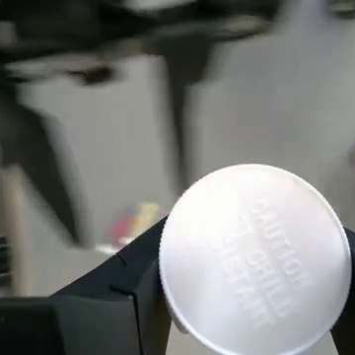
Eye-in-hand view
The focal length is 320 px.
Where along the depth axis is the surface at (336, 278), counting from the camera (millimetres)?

67 millimetres

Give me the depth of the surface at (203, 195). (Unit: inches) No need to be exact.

3 inches

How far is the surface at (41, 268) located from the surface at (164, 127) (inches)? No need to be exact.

11 inches

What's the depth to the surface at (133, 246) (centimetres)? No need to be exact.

8 centimetres

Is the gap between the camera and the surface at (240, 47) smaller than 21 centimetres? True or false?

false

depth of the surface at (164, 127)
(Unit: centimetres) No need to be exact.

51 centimetres

